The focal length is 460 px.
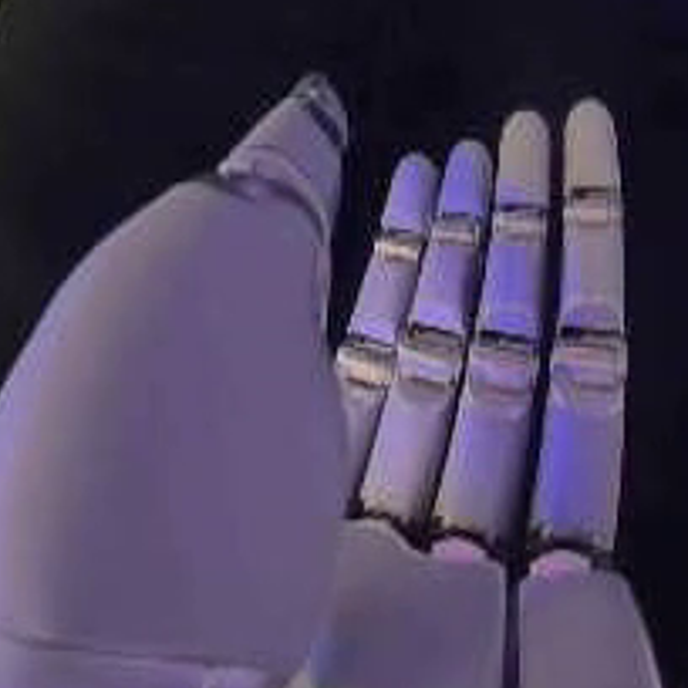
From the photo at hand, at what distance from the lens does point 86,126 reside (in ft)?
2.62

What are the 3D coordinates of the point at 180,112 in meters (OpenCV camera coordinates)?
(-0.288, -0.329, 0.731)

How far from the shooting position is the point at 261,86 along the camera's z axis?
27.27 inches

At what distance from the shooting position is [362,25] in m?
0.66

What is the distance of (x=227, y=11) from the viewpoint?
0.75m

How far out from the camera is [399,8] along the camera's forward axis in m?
0.65

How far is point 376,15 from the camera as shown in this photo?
25.80 inches

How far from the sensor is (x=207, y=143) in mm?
700

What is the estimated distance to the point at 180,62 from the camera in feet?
2.48

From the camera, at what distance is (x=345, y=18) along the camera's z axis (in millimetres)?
671

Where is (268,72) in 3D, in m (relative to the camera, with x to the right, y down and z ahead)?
(-0.120, -0.362, 0.695)
